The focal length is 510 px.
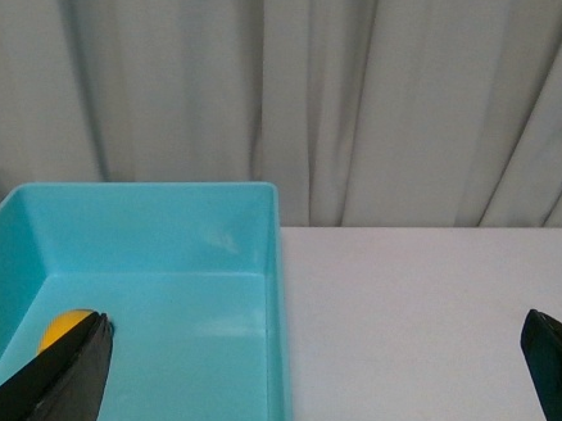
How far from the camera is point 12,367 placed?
397 millimetres

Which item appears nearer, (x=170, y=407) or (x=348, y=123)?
(x=170, y=407)

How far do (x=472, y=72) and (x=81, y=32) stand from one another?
34.6 centimetres

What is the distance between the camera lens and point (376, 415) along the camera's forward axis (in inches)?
14.87

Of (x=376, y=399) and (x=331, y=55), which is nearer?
(x=376, y=399)

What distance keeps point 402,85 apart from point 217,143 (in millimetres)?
180

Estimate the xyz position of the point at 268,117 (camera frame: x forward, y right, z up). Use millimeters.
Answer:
(479, -12, 87)

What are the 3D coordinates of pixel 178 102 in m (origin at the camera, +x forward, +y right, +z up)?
(0.465, -0.093, 0.099)

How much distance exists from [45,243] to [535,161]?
484 millimetres

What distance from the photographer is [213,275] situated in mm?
481

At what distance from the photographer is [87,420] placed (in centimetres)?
8.9

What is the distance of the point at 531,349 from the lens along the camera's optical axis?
0.10 meters

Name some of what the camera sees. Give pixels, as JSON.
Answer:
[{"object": "turquoise box", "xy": [271, 277]}, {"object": "yellow beetle toy", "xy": [63, 326]}]

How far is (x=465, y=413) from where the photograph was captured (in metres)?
0.38

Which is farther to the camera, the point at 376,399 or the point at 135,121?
the point at 135,121

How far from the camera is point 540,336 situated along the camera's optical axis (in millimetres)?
96

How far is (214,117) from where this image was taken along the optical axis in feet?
1.58

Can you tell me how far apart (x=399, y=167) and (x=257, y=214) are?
0.16 meters
